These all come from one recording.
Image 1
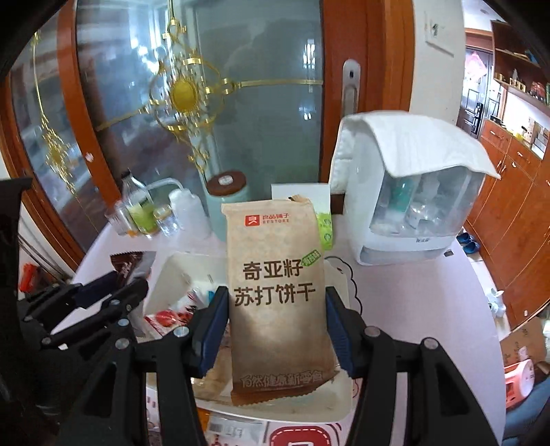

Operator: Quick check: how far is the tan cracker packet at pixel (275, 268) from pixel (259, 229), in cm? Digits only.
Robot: 2.5
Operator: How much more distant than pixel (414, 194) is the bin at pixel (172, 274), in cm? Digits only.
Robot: 6.1
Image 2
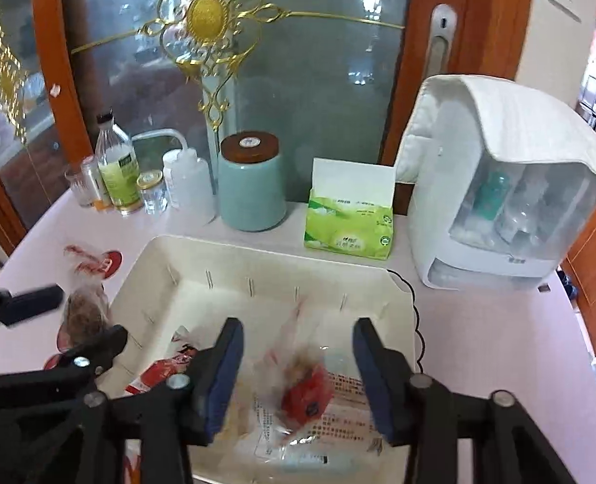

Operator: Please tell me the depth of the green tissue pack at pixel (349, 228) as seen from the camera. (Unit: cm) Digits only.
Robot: 40.7
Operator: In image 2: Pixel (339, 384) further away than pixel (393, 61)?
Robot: no
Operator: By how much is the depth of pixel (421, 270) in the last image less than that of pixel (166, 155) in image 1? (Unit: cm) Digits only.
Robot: 6.2
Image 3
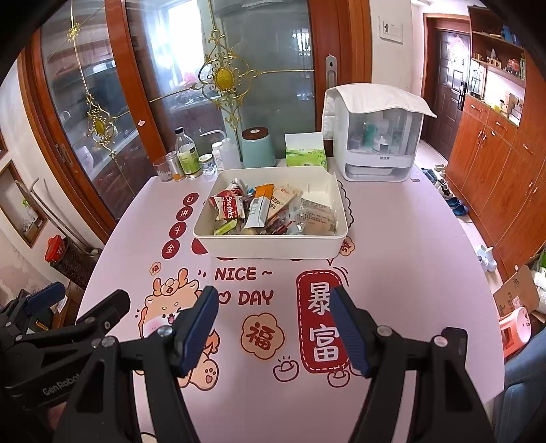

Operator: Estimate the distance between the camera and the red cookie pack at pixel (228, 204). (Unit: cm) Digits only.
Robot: 48.8
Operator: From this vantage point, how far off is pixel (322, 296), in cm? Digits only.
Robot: 38.6
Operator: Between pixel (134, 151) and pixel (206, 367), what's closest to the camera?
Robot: pixel (206, 367)
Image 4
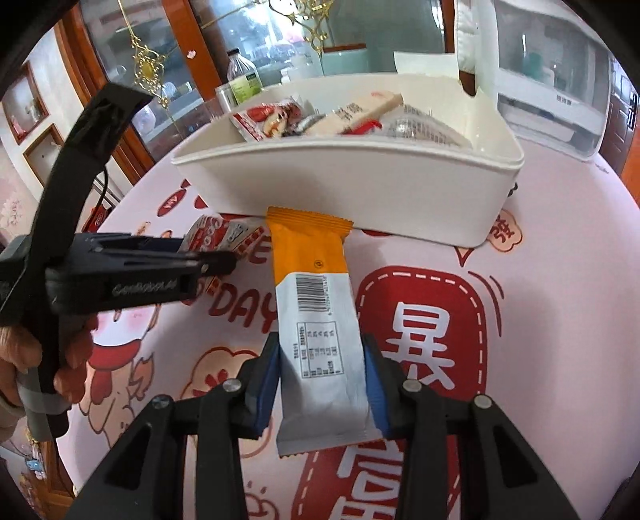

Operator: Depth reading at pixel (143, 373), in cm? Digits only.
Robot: 16.6
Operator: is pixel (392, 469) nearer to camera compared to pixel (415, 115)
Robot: yes
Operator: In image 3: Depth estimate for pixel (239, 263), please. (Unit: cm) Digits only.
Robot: 45.8
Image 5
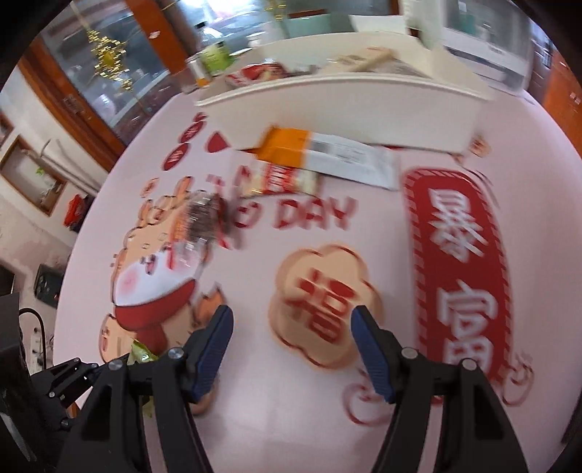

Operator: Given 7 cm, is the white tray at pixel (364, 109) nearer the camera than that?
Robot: no
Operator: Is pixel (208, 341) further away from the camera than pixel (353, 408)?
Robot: no
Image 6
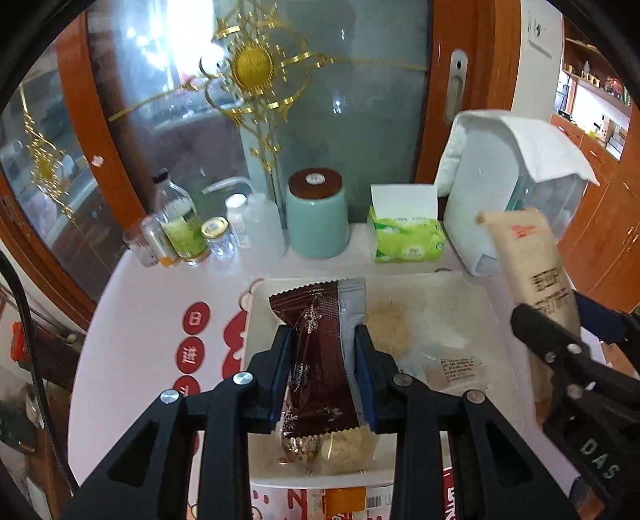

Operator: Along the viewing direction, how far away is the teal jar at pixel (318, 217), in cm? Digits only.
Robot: 37.5
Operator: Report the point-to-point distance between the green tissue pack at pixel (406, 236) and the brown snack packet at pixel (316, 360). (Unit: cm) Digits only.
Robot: 33.5
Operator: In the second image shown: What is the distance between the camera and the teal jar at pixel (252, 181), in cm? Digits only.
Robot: 40.5
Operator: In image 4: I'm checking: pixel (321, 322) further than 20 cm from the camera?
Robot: no
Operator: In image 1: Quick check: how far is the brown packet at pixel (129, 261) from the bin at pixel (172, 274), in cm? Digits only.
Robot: 21.5
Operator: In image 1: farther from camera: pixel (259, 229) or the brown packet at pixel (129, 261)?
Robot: brown packet at pixel (129, 261)
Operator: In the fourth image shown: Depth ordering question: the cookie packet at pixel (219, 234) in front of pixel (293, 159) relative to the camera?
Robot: no
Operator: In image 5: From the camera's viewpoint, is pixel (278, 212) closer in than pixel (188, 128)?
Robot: yes
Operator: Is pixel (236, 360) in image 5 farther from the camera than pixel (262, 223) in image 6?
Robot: no
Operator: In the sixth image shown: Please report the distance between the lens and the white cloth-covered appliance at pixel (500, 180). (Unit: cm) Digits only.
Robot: 26.1
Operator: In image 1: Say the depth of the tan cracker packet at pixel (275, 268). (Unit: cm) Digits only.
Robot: 11.1
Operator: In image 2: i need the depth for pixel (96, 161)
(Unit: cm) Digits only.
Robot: 43.4
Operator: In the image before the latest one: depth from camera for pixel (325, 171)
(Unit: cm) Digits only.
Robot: 18.7
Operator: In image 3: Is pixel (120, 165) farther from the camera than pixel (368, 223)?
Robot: yes
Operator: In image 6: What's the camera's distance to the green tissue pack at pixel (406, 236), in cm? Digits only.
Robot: 39.1
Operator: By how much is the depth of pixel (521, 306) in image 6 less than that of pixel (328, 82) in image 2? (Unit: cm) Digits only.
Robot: 31.4
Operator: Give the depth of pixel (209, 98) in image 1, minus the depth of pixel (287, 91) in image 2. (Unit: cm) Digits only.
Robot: -6.6
